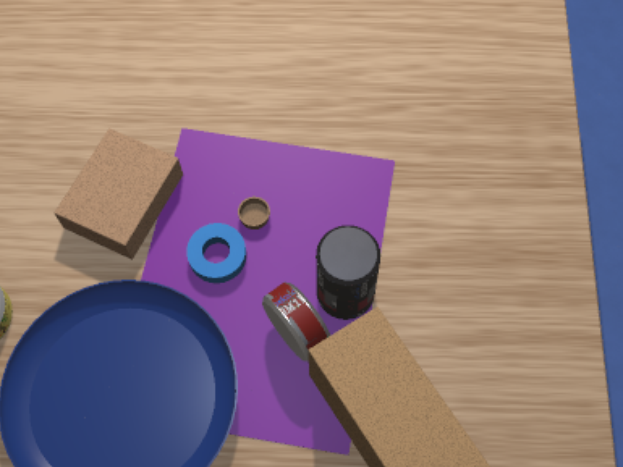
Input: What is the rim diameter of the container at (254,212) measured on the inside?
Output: 1.3 in
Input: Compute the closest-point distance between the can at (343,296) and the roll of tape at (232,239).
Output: 3.4 in
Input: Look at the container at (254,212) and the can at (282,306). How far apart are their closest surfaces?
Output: 3.6 in
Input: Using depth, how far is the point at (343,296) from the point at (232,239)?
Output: 6.6 in
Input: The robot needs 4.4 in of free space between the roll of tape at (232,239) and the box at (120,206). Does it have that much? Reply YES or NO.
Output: NO
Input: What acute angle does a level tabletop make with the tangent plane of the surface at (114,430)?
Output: 0 deg
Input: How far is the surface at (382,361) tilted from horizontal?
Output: 0 deg
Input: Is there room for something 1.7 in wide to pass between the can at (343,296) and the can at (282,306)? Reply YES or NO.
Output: NO
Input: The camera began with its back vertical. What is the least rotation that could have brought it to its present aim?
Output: 67 deg
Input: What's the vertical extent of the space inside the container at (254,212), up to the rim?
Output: 0.5 in
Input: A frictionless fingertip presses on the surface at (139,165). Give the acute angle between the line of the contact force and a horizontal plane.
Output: 90 deg
